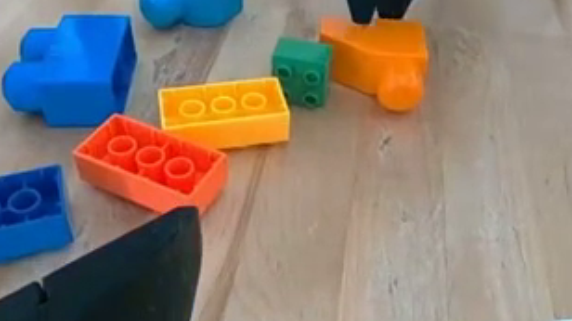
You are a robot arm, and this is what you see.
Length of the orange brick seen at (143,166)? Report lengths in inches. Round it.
around 3 in
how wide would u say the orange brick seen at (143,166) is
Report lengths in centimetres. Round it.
I'd estimate 4 cm.
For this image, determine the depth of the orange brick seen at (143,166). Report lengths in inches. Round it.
Depth: 11 in.
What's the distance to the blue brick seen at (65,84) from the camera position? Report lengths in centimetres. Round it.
30 cm from the camera.
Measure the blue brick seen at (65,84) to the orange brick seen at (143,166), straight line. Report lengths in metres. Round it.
Straight line: 0.07 m.
